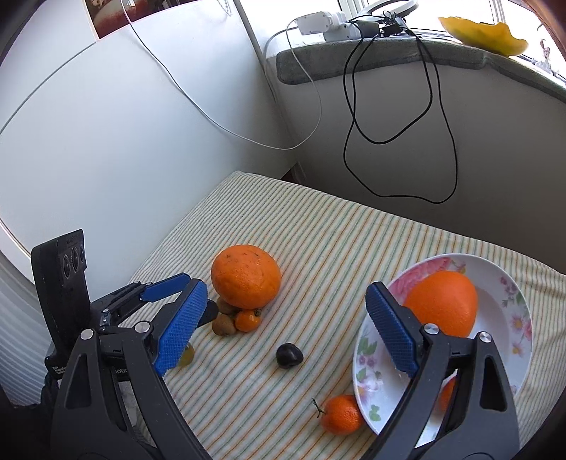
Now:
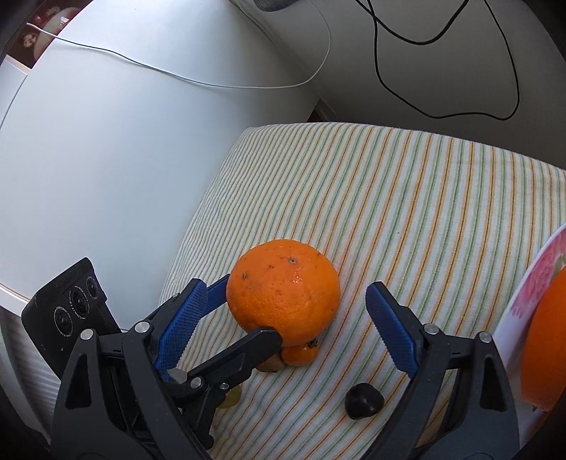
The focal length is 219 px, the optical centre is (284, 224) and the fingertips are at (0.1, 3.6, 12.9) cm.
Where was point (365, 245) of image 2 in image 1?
[301, 260]
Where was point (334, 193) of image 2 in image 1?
[290, 228]
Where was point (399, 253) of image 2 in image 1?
[321, 267]
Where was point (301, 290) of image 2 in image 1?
[261, 269]
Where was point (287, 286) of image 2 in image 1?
[254, 264]
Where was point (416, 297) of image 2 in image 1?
[328, 293]
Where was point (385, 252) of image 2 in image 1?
[313, 266]
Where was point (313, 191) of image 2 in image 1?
[276, 224]
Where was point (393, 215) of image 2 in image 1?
[322, 247]
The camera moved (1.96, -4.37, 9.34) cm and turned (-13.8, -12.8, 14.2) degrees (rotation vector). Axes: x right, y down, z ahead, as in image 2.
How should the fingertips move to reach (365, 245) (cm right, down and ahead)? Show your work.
In image 1: (301, 260)
Lens distortion: small
Without the rotation = (301, 260) rotated by (13.8, 12.8, -14.2) degrees = (353, 196)
Disparity in y = 196 - 245 = -49 px
Pixels from centre = 196 - 224 = -28 px
Depth = (focal length * move down - pixels from centre * move ahead) / disparity = (219 * (-4.37) - (-28) * 9.34) / (-49) = (-957.03 - (-261.52)) / (-49) = -695.51 / (-49) = 14.2 cm
Right of the camera: about 5.5 cm
Down from the camera: about 1.5 cm
From the fingertips = (right, down, depth) - fingertips = (5.5, 1.5, 14.2) - (0.1, 3.6, 12.9) = (5.4, -2.1, 1.3) cm
Would closing now pinch that exact spot? no
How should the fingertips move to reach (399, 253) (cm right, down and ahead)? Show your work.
In image 1: (321, 267)
Lens distortion: noticeable, but triangulation still works here
Without the rotation = (321, 267) rotated by (13.8, 12.8, -14.2) degrees = (377, 198)
Disparity in y = 198 - 253 = -55 px
Pixels from centre = 198 - 224 = -26 px
Depth = (focal length * move down - pixels from centre * move ahead) / disparity = (219 * (-4.37) - (-26) * 9.34) / (-55) = (-957.03 - (-242.84)) / (-55) = -714.19 / (-55) = 13.0 cm
Right of the camera: about 7.7 cm
Down from the camera: about 1.9 cm
From the fingertips = (right, down, depth) - fingertips = (7.7, 1.9, 13.0) - (0.1, 3.6, 12.9) = (7.6, -1.7, 0.1) cm
Would closing now pinch that exact spot? no
